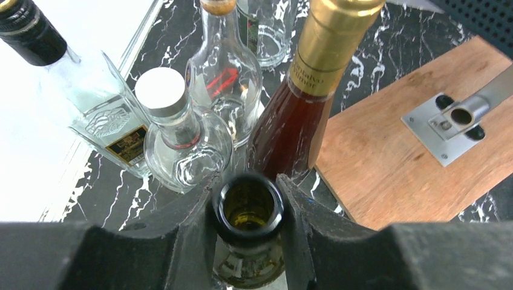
Input: What advance is still needed to bring the fingertips level with the amber bottle @ (x=290, y=127) (inches)?
Output: ~2 in.
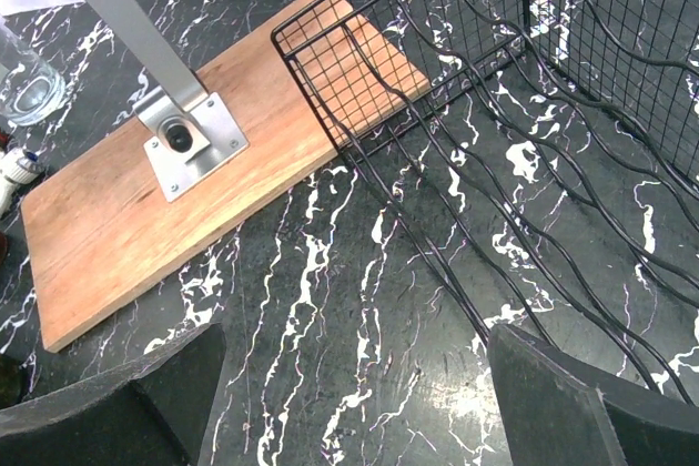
Input: What advance is still needed to bring the fingertips level with the bare wine rack @ (x=611, y=77) (inches)?
Output: ~11 in.
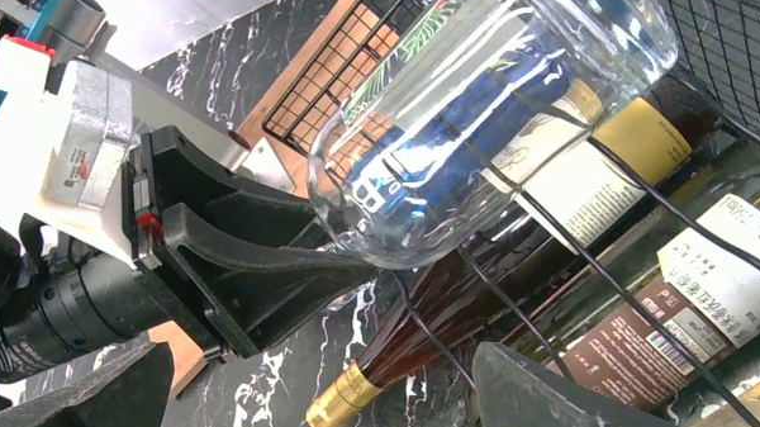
Input: What advance is still needed to bring the fingertips level with the gold-capped bottle @ (x=342, y=407) (inches)?
Output: ~4 in.
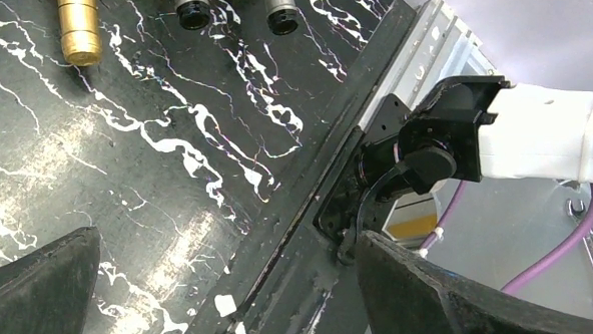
Input: What advance is still needed to bring the fingertips level with the gold cap @ (x=79, y=13) (inches)?
Output: ~9 in.
